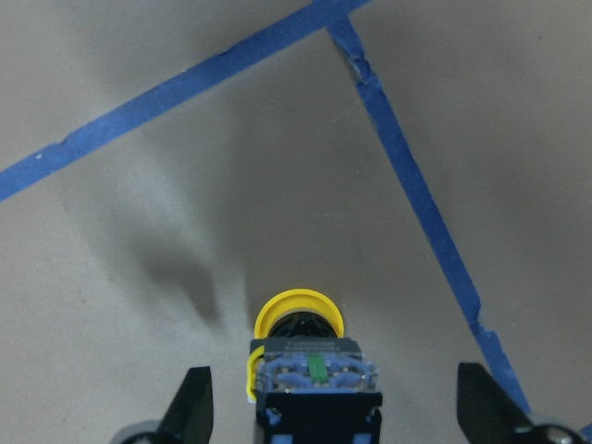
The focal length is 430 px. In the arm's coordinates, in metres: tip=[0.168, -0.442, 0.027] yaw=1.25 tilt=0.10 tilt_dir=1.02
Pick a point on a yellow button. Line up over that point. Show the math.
Yellow button: pixel (298, 314)
Spot straight below the gripper: (331, 377)
Error right in the picture: about -0.011 m
Error up in the picture: about 0.020 m
Picture right, in the arm's axes = (cos(yaw), sin(yaw)) = (cos(1.25), sin(1.25)) = (0.315, 0.949)
Picture up, in the arm's axes = (-sin(yaw), cos(yaw)) = (-0.949, 0.315)
Move = error right * picture right + error up * picture up = -0.011 * (0.315, 0.949) + 0.020 * (-0.949, 0.315) = (-0.022, -0.004) m
Target = tip + move = (0.168, -0.442) + (-0.022, -0.004) = (0.146, -0.446) m
Length of the move = sqrt((-0.022)^2 + (-0.004)^2) = 0.022 m
Lined up before moving (within 0.02 m)? 0.022 >= 0.02, so no
